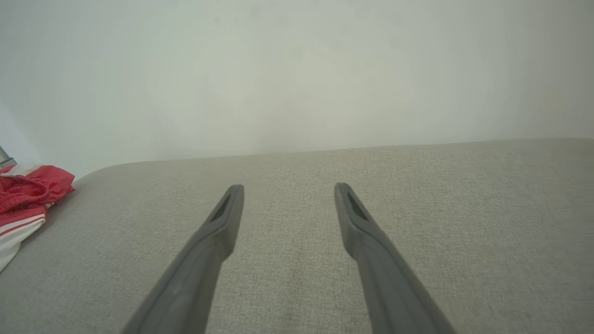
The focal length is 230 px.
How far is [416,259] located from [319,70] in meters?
0.423

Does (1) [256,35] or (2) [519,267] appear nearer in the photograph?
(2) [519,267]

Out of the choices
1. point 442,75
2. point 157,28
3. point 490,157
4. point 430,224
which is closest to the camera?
point 430,224

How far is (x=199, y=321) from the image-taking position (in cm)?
6.4

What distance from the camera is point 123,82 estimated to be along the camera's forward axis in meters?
0.596

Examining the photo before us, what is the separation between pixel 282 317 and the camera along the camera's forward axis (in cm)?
16.9

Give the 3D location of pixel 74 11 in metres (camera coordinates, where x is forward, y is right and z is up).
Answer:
(0.524, -0.557, 0.430)

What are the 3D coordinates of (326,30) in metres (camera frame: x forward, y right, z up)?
(0.438, 0.054, 0.298)

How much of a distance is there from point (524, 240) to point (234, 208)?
23.5cm

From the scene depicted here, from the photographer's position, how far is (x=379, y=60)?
0.443 m

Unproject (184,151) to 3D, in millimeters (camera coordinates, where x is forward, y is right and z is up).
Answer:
(672, -339, 96)

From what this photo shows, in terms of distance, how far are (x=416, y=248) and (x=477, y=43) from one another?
1.408 feet

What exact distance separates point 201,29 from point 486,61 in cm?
57.3

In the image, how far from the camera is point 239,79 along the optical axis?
20.67 inches

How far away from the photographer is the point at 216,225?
8.5cm

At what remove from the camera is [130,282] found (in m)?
0.217

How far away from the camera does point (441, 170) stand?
28.5 centimetres

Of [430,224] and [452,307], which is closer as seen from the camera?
[452,307]

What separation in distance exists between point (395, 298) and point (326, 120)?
1.653 ft

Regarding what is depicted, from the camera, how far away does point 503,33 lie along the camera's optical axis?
1.239ft

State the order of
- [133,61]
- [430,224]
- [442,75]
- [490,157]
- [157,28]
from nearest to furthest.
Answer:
[430,224] < [490,157] < [442,75] < [157,28] < [133,61]

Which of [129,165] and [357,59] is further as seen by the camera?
[129,165]

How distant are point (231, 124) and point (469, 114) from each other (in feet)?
1.768
